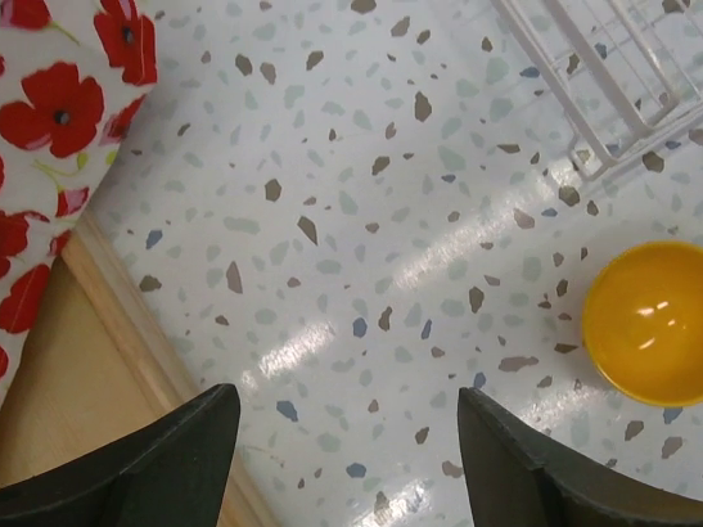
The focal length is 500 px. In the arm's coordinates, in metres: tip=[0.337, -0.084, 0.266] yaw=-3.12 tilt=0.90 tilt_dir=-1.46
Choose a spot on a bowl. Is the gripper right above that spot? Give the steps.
Bowl: at (667, 309)
Where the gripper would land: (392, 362)
Offset right in the picture ≈ 0.205 m
Offset up in the picture ≈ 0.042 m
Picture right, in the arm's axes = (cos(yaw), sin(yaw)) = (cos(-3.12), sin(-3.12)) = (-1.000, -0.022)
Picture up, in the arm's axes = (-sin(yaw), cos(yaw)) = (0.022, -1.000)
Move = offset right × picture right + offset up × picture up = 0.205 × (-1.000, -0.022) + 0.042 × (0.022, -1.000) = (-0.204, -0.047) m
Target = tip + move = (0.337, -0.084) + (-0.204, -0.047) = (0.133, -0.131) m
Length of the move = √((-0.204)² + (-0.047)²) = 0.209 m
Lined up (within 0.02 m)? 0.209 ≥ 0.02, so no
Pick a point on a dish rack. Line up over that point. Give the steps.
Dish rack: at (636, 70)
Where the gripper would land: (392, 362)
Offset right in the picture ≈ 0.195 m
Offset up in the picture ≈ 0.236 m
Picture right, in the arm's axes = (cos(yaw), sin(yaw)) = (cos(-3.12), sin(-3.12)) = (-1.000, -0.022)
Picture up, in the arm's axes = (-sin(yaw), cos(yaw)) = (0.022, -1.000)
Move = offset right × picture right + offset up × picture up = 0.195 × (-1.000, -0.022) + 0.236 × (0.022, -1.000) = (-0.190, -0.240) m
Target = tip + move = (0.337, -0.084) + (-0.190, -0.240) = (0.147, -0.324) m
Length of the move = √((-0.190)² + (-0.240)²) = 0.306 m
Lined up to begin with (within 0.02 m)? 0.306 ≥ 0.02, so no
